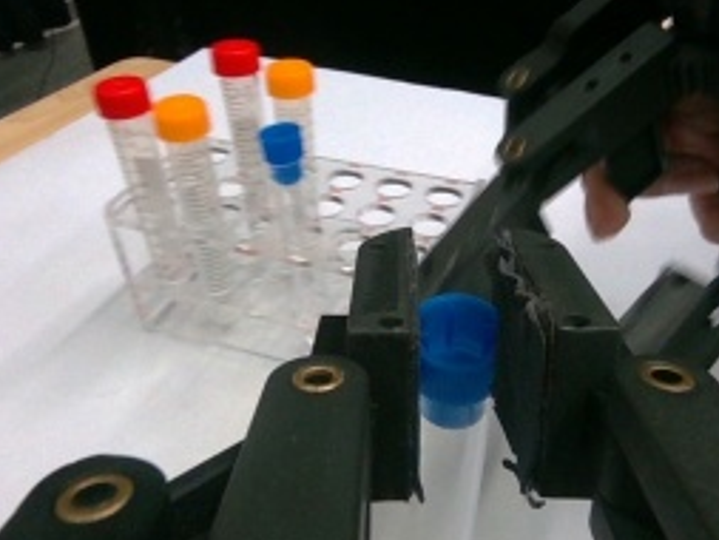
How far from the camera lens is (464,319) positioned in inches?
3.60

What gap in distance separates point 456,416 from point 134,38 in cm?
153.9

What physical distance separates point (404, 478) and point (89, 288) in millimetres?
307

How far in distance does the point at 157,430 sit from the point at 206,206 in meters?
0.099

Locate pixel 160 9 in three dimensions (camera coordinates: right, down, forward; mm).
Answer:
(-441, -580, 1394)

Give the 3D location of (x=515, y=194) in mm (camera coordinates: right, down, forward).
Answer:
(38, -18, 149)

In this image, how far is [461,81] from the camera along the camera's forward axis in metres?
0.983

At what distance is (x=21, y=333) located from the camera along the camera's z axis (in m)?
0.321

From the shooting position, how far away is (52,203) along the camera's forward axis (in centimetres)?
41.4

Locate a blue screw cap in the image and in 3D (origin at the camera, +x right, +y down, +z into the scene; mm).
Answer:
(456,359), at (14, 13, 91)

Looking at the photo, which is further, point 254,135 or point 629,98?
point 254,135

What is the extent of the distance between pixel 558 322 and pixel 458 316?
0.021 metres

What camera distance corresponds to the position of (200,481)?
0.226ft

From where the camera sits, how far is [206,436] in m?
0.269

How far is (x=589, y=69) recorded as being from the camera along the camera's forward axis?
152 mm

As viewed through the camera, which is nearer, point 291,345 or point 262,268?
point 262,268

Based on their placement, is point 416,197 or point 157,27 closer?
point 416,197

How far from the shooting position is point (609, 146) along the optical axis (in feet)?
0.517
